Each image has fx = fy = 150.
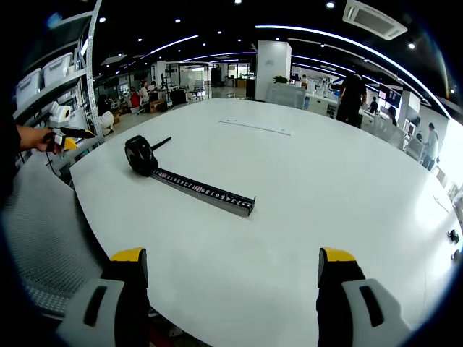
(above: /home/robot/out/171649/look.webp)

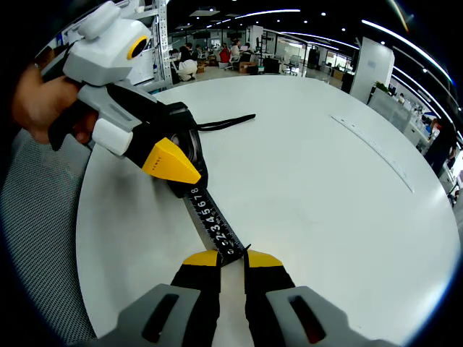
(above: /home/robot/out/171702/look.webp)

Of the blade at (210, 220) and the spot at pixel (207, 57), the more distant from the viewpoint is the spot at pixel (207, 57).
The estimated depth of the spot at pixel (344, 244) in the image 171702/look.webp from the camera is 12.1 cm.
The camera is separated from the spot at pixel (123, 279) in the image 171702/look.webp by 9.6 cm.
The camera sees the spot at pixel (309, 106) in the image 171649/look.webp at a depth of 248.6 cm.
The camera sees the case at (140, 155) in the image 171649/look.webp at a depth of 28.4 cm.
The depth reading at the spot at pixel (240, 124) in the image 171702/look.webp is 26.3 cm.
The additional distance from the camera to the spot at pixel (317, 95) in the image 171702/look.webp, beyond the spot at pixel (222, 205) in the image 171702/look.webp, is 29.4 cm.
